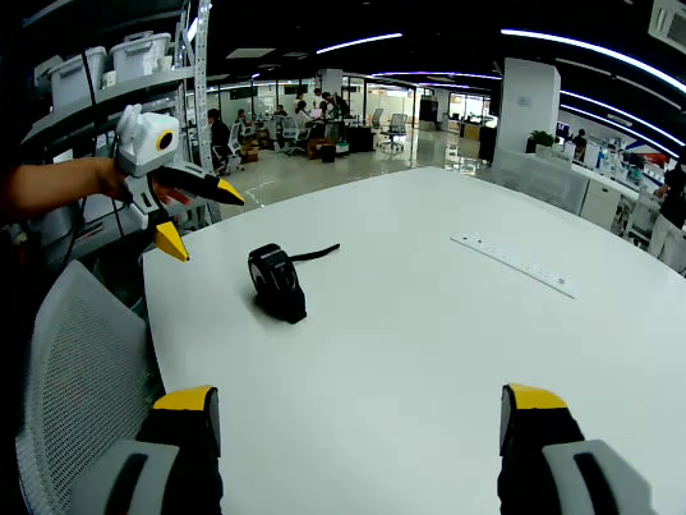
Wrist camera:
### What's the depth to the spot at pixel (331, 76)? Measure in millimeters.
The camera is 5271 millimeters from the spot at pixel (331, 76).

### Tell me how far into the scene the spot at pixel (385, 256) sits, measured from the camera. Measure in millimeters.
491 millimeters from the camera.

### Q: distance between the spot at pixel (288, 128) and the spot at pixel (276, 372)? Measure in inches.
They're about 208.2 inches apart.

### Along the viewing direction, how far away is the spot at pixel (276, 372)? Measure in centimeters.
Close to 28.3 centimeters.

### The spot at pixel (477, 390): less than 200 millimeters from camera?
no

